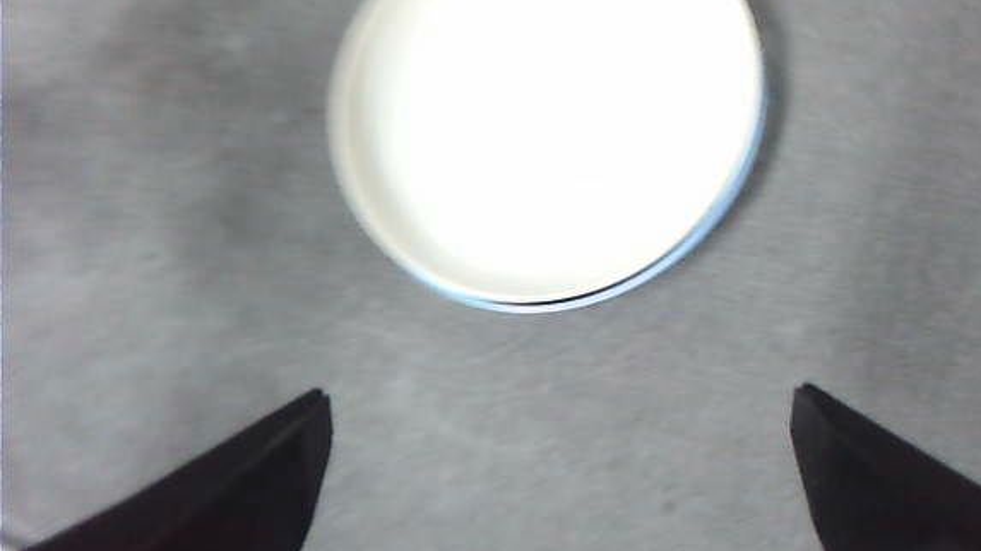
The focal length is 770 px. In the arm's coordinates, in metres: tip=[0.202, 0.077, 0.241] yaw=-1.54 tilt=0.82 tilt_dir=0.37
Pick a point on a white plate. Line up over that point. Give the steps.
White plate: at (548, 91)
Where the gripper would land: (736, 493)
Error right in the picture ≈ -0.077 m
Error up in the picture ≈ 0.192 m
Picture right, in the arm's axes = (cos(yaw), sin(yaw)) = (cos(-1.54), sin(-1.54)) = (0.031, -1.000)
Picture up, in the arm's axes = (-sin(yaw), cos(yaw)) = (1.000, 0.031)
Move = error right × picture right + error up × picture up = -0.077 × (0.031, -1.000) + 0.192 × (1.000, 0.031) = (0.190, 0.083) m
New position = tip + move = (0.202, 0.077) + (0.190, 0.083) = (0.392, 0.160) m
Distance to move = √(0.190² + 0.083²) = 0.207 m
Already lined up (within 0.02 m)? 0.207 ≥ 0.02, so no
